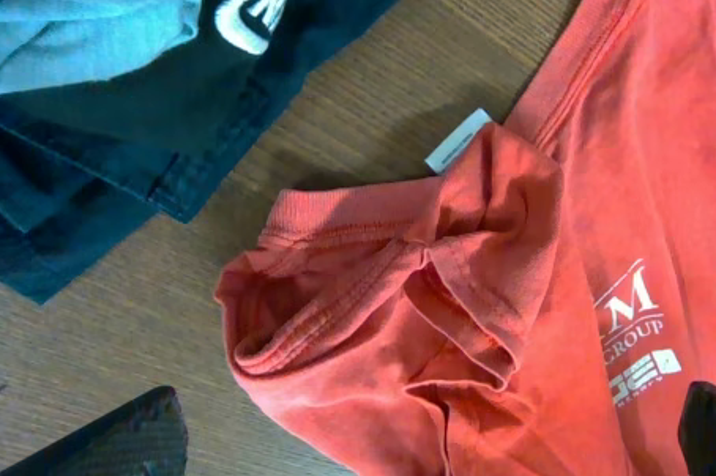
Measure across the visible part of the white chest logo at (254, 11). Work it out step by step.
Physical span: about 1.5 cm
Edges: (228, 0), (278, 22)
Apparent span = sqrt((278 - 228)^2 + (22 - 0)^2) = 55 px
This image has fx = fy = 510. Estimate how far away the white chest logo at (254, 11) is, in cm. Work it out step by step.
Depth = focal length * physical span / apparent span = 510 * 1.5 / 55 = 13.9 cm
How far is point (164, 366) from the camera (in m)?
0.197
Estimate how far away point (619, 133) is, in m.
0.231
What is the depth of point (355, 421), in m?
0.214
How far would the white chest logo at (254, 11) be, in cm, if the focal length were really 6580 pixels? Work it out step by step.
Depth = focal length * physical span / apparent span = 6580 * 1.5 / 55 = 179.5 cm
